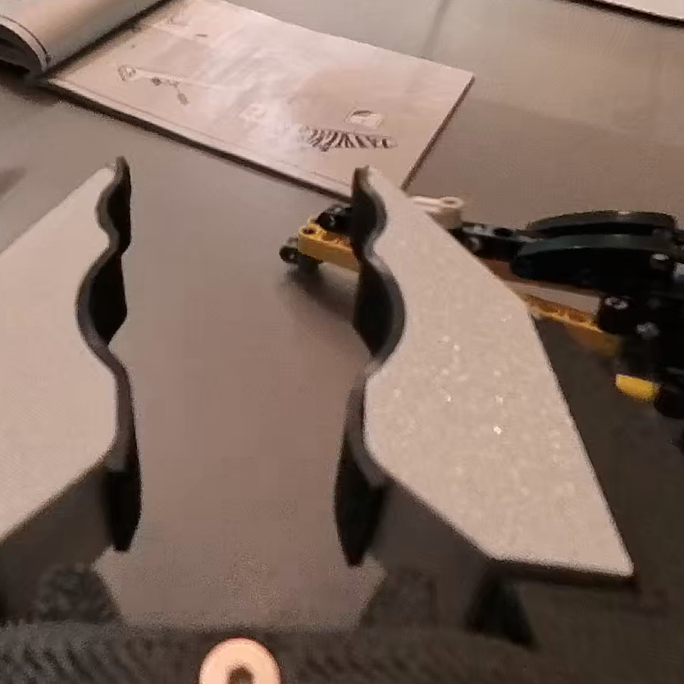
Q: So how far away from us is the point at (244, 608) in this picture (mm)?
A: 176mm
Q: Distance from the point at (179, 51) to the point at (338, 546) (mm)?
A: 265mm
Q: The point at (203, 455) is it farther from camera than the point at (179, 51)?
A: nope
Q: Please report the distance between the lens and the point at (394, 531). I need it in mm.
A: 78mm
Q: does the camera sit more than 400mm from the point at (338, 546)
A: nope
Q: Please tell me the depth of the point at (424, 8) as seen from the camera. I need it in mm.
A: 391mm
